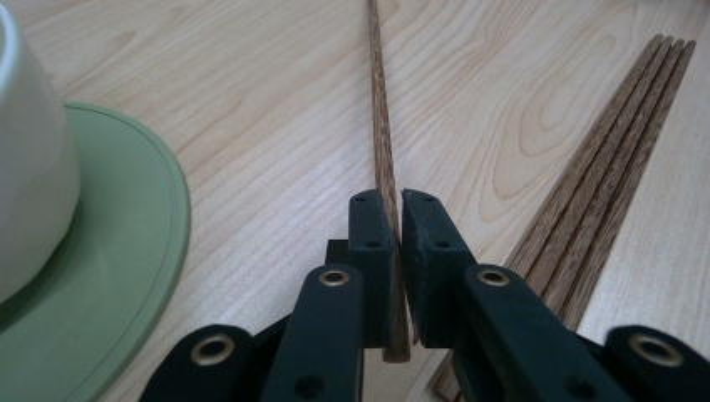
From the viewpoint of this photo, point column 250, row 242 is 14.2 cm away.
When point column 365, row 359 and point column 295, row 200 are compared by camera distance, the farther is point column 295, row 200.
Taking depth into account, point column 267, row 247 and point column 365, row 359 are 5.5 cm apart.
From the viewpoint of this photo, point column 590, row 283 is 13.5 cm away.
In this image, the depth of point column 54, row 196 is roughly 10.6 cm.
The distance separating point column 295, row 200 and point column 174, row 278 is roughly 5.4 cm.
